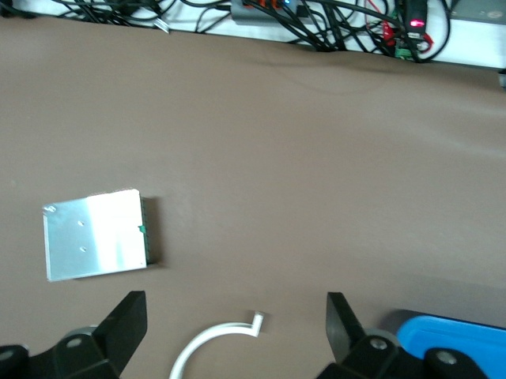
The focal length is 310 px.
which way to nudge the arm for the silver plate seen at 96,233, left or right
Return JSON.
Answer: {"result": "left"}
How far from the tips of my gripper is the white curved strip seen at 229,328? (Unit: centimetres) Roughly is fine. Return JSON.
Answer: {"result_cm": 23}
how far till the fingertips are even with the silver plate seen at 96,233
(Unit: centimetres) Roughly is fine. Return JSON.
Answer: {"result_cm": 22}
